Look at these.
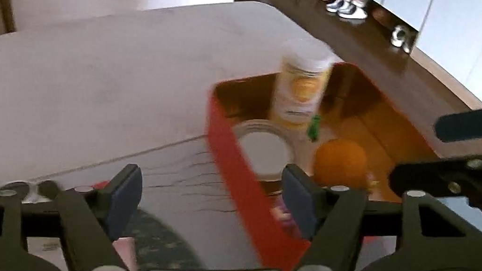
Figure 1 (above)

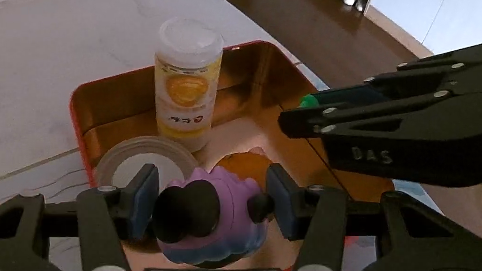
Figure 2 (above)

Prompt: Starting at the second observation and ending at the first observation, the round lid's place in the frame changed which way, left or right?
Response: Right

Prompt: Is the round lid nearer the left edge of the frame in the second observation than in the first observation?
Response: Yes

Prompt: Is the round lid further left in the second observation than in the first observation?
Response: Yes

